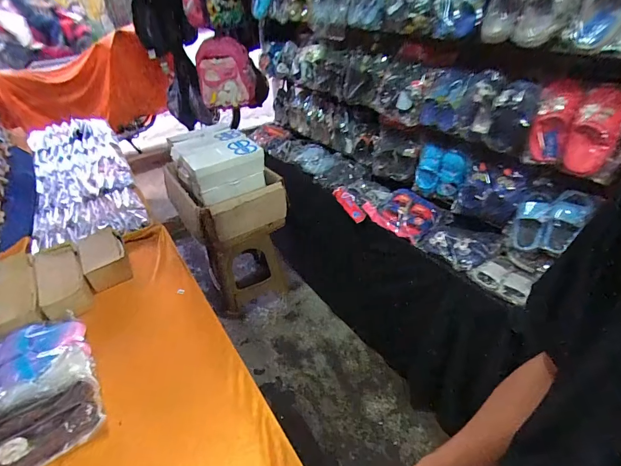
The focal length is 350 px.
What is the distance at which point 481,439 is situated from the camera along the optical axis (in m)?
0.450

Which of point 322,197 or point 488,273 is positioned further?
point 322,197

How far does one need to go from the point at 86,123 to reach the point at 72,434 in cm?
202.1

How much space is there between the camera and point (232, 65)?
186.8cm

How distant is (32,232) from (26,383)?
800 millimetres

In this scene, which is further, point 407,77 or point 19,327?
point 407,77

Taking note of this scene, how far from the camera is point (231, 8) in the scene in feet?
6.386

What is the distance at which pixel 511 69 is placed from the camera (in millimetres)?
818

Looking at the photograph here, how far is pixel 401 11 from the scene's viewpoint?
97.3 centimetres

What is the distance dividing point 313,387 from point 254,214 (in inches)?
30.06

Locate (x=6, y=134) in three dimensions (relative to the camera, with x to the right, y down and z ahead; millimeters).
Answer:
(-1620, -524, 1873)

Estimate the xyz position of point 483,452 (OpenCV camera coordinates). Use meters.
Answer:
(0.219, 0.278, 0.446)

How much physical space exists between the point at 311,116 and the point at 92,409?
1374mm

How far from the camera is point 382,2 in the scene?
1069 millimetres

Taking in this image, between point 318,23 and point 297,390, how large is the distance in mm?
1463

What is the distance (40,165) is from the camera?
177.8 cm

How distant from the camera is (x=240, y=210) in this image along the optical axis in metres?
1.399

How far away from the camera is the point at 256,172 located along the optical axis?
55.70 inches

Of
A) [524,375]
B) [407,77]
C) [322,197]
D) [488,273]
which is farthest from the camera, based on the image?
[322,197]

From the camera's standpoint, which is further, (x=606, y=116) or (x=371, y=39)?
(x=371, y=39)

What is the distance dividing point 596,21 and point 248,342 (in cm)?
159.7

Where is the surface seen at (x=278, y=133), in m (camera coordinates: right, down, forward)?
(-0.173, -0.529, 1.873)

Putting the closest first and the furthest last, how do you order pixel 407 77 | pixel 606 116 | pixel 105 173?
pixel 606 116, pixel 407 77, pixel 105 173
